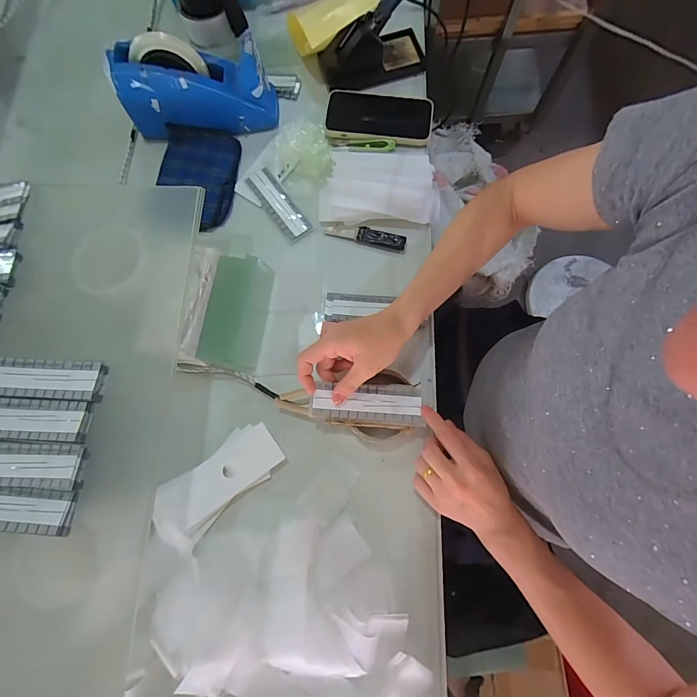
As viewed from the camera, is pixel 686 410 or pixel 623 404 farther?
pixel 623 404

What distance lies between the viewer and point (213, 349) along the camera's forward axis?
455mm

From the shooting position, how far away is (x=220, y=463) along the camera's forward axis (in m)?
0.426

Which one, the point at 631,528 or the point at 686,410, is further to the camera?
the point at 631,528

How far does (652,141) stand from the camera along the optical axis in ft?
0.784

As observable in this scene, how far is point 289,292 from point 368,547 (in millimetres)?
334

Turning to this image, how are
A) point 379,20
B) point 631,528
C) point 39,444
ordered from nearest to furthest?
1. point 631,528
2. point 39,444
3. point 379,20

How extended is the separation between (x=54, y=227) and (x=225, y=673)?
536 millimetres

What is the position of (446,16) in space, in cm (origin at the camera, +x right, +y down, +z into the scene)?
(29.4, -98.9, 106.0)

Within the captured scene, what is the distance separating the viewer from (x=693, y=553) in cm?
19.0

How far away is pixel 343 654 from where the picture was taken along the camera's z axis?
35.2 centimetres

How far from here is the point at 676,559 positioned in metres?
0.198

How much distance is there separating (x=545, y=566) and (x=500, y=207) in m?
0.377

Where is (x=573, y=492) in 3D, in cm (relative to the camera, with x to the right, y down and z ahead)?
(16.5, 10.6, 26.1)

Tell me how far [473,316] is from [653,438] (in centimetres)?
43.4

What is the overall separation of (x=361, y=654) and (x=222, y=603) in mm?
151

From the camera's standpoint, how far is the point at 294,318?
49.0 centimetres

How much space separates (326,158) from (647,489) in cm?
51.6

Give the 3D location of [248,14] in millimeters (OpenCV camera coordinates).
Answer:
(-172, -573, 610)

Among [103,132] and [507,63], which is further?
[507,63]

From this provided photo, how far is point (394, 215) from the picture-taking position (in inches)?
19.78

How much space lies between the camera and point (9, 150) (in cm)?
57.9

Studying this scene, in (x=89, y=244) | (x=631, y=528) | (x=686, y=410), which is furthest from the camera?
(x=89, y=244)
